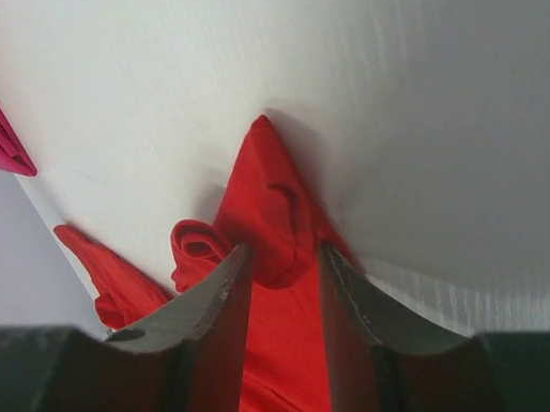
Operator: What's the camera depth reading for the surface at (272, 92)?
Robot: 132 mm
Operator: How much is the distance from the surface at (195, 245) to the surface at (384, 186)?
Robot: 105 mm
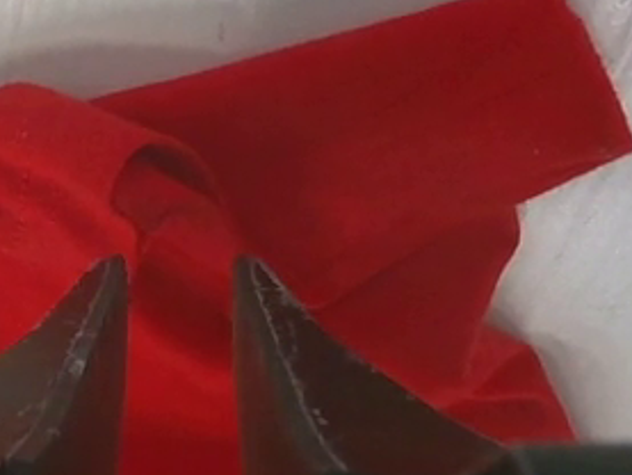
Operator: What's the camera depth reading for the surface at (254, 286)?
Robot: 129 mm
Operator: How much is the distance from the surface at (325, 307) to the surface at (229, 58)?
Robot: 50 mm
